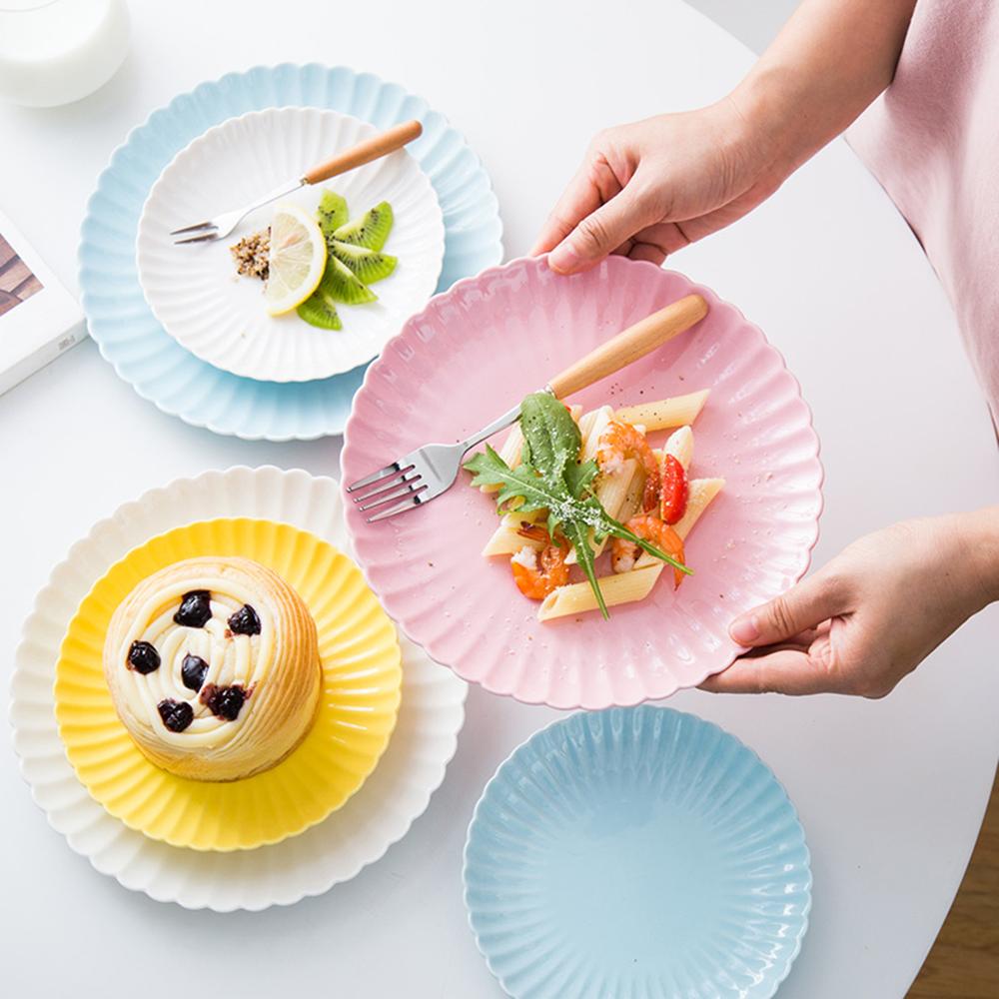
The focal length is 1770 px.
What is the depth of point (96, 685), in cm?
97.9
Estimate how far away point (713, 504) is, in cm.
94.6
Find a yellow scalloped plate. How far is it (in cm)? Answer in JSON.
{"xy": [298, 773], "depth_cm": 97.0}
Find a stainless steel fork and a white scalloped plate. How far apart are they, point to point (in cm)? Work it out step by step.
Stainless steel fork: pixel (449, 457), depth ≈ 94.5 cm
White scalloped plate: pixel (246, 866), depth ≈ 96.0 cm
Gap across the image ≈ 24.8 cm
Depth gap = 96.0 − 94.5 = 1.5 cm
Total distance = √(gap across the image² + depth gap²) = √(24.8² + 1.5²) = 24.8 cm
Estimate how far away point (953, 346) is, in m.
1.083
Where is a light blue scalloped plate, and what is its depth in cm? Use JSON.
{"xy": [133, 187], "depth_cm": 109.4}
